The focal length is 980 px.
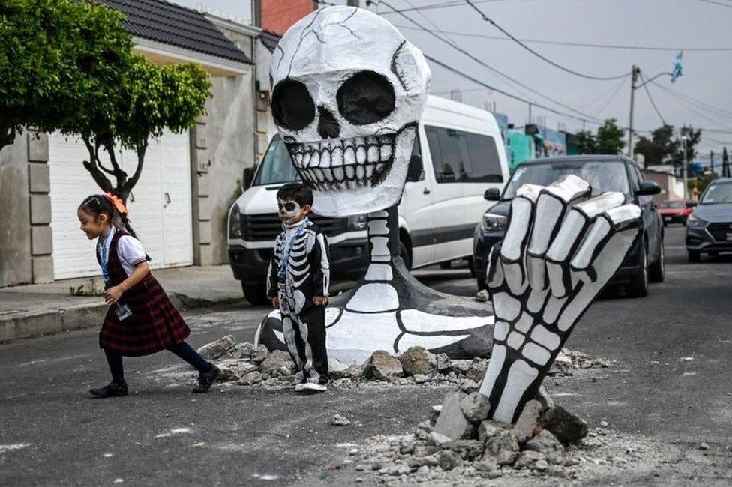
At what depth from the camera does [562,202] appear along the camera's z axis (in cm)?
416

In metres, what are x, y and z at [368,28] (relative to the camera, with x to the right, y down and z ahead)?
(0.02, -1.49, 6.81)

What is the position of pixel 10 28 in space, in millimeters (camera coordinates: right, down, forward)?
(-3217, -1953, 8883)

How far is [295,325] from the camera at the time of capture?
6.29 metres

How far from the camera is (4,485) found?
4168mm

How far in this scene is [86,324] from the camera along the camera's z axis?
10.6 m

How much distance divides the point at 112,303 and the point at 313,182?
1700 millimetres

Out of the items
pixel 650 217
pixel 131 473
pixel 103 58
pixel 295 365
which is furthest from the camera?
pixel 650 217

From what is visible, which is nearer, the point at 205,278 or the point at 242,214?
the point at 242,214

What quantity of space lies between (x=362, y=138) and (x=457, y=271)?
34.5 ft

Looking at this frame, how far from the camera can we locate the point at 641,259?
10984mm

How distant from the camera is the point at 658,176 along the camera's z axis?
250 ft

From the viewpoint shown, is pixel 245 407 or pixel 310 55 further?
pixel 310 55

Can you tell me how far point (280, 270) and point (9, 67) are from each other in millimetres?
4008

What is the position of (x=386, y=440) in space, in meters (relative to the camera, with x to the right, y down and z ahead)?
(0.10, 0.96, 4.75)

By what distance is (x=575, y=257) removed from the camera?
416 cm

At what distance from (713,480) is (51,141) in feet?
39.8

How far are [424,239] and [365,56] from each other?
6159 mm

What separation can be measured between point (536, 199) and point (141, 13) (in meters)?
13.0

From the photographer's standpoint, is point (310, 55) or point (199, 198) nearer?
point (310, 55)

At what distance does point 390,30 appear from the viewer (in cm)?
684

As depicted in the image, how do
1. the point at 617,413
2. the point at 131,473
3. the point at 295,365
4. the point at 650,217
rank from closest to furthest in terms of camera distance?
the point at 131,473
the point at 617,413
the point at 295,365
the point at 650,217

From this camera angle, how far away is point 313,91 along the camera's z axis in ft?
22.4
